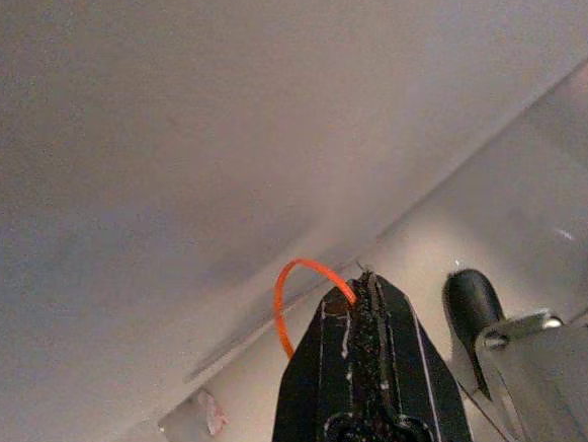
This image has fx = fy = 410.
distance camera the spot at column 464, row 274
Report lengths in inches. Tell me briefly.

22.8 in.

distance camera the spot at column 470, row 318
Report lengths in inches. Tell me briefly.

22.0 in.

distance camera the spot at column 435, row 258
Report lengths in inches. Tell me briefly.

23.5 in.

